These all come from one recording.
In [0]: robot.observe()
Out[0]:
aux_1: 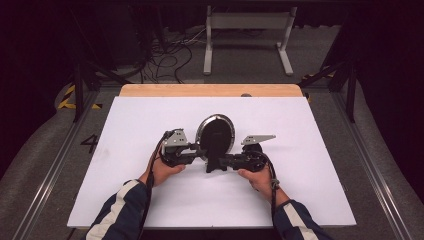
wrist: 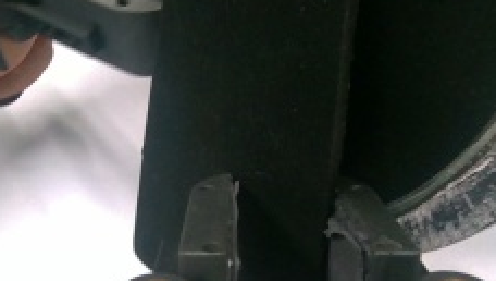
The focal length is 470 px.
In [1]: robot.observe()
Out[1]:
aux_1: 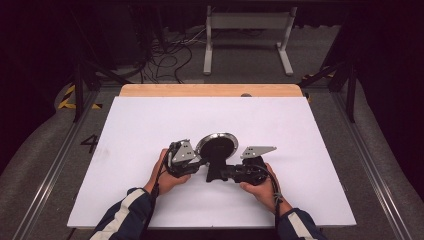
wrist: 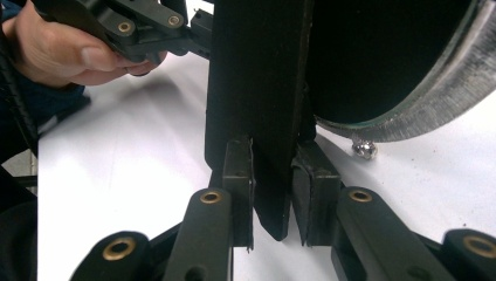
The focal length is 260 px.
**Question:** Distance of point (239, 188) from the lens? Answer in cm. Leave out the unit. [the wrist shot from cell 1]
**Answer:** 7.2

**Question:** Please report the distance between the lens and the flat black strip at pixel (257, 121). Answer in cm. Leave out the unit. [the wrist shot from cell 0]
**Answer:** 9.5

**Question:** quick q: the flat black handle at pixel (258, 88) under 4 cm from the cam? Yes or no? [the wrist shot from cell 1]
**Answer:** no

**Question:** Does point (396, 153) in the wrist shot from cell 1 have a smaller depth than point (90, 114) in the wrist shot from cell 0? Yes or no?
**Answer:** yes

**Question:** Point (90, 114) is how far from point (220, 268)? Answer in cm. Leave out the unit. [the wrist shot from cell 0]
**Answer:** 20.1

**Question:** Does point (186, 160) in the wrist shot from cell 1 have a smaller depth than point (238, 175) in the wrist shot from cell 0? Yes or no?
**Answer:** no

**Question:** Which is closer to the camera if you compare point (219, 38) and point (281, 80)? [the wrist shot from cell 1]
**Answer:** point (281, 80)

